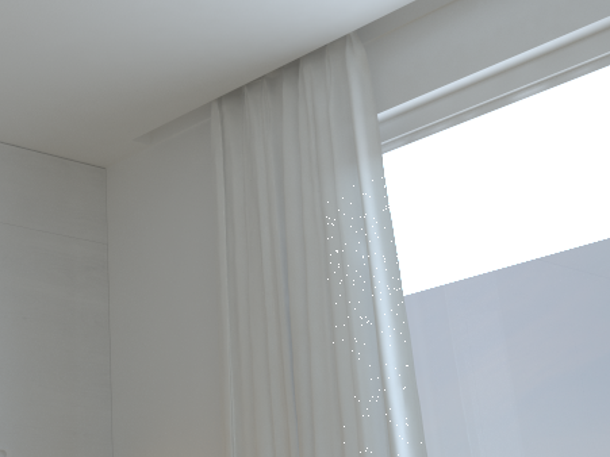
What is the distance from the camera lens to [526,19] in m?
3.30

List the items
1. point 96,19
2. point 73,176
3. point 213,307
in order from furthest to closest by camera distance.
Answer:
point 73,176
point 213,307
point 96,19

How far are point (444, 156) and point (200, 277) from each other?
98cm

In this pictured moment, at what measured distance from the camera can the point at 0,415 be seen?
12.8 ft

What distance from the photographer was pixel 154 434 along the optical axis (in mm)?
4076

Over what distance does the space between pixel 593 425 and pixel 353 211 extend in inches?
34.9

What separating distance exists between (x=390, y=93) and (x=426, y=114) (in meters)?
0.12

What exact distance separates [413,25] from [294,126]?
1.63 ft

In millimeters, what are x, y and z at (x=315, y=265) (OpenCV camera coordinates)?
(29, 107, 3590)

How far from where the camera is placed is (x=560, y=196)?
3.26 meters

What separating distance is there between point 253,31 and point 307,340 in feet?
3.01

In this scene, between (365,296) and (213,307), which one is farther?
(213,307)

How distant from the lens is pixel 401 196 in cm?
363

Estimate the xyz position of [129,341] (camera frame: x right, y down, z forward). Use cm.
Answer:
(-62, 40, 425)

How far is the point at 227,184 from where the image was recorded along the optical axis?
395 cm

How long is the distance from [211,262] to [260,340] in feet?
1.37

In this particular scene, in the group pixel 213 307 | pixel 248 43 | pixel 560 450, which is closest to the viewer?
pixel 560 450

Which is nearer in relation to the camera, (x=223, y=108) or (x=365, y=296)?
(x=365, y=296)

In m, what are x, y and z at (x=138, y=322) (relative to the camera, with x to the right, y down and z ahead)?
(-0.58, 0.33, 4.23)

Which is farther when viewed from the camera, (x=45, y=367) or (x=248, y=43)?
(x=45, y=367)

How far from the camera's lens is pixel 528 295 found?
129 inches

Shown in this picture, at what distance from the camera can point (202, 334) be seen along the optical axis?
3993mm

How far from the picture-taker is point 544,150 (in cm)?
332
